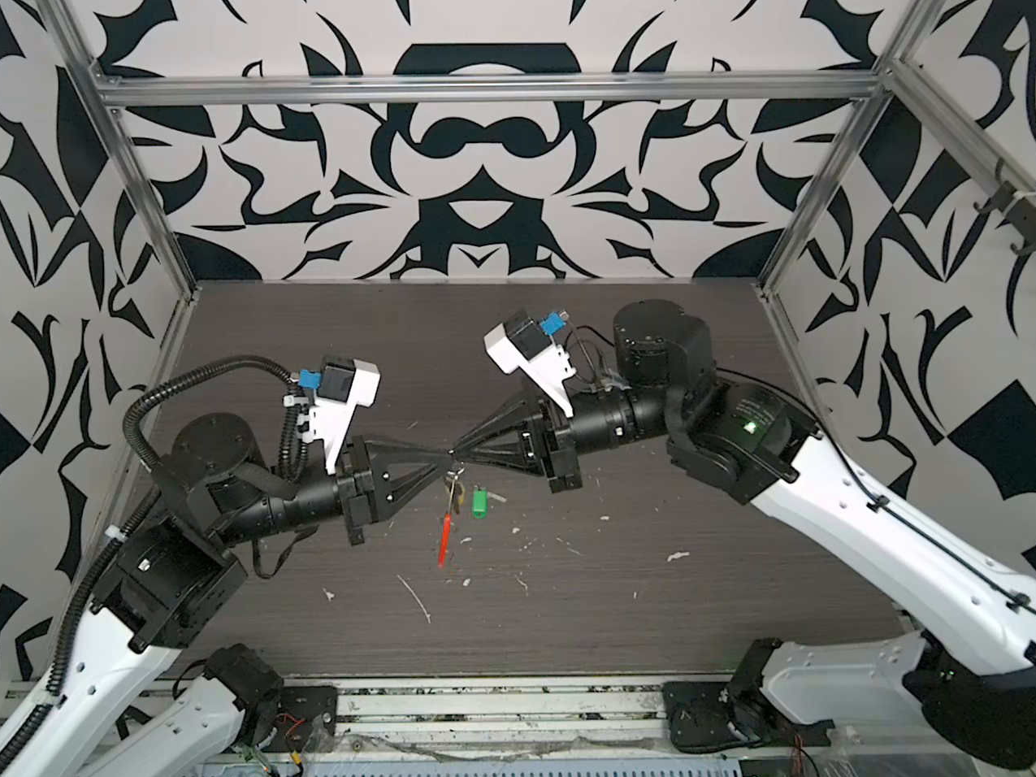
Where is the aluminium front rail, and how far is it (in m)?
(441, 714), 0.761 m
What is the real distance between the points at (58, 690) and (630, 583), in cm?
68.4
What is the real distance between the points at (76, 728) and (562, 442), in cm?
39.1
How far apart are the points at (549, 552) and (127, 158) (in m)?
0.926
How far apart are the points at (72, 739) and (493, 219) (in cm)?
96.3
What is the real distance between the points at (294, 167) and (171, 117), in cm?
20.6
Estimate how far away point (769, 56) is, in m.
0.943
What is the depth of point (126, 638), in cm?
43.2
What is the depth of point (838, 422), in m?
1.077
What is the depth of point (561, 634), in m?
0.817
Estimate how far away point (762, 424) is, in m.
0.466
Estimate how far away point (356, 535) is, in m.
0.493
